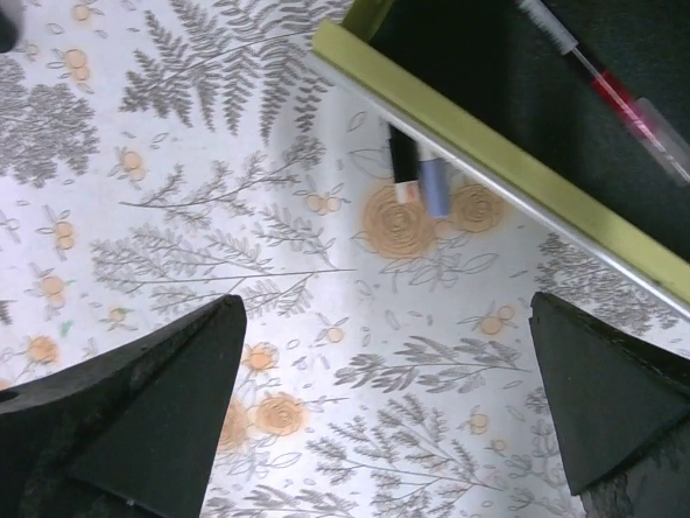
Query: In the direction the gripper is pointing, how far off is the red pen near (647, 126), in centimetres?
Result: 10.6 centimetres
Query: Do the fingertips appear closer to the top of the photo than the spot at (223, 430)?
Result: yes
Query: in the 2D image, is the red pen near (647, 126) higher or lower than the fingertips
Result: higher
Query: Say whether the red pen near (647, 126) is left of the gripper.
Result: no
